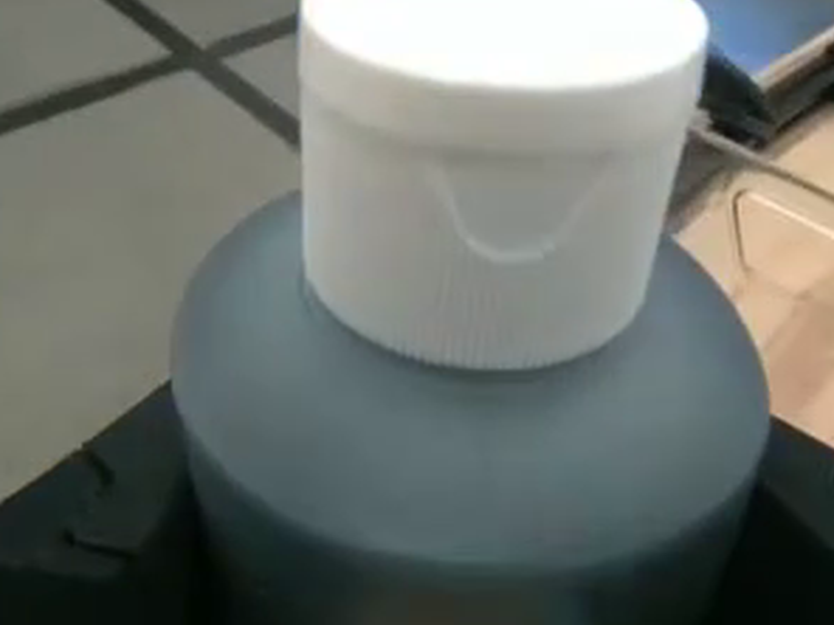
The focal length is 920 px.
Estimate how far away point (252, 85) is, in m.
2.026
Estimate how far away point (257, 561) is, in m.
0.070
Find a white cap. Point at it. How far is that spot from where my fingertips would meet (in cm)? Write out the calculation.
Where the fingertips would meet: at (454, 369), depth ≈ 11.0 cm
White cap: at (497, 60), depth ≈ 6.0 cm
Forward = object depth - fingertip depth = 6.0 - 11.0 = -5.0 cm
Right of the fingertips ≈ -0.2 cm
Down from the fingertips ≈ -2.9 cm
Total distance = √(forward² + right² + down²) = √((-5.0)² + (-0.2)² + (-2.9)²) = 5.8 cm
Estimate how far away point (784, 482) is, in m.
0.070
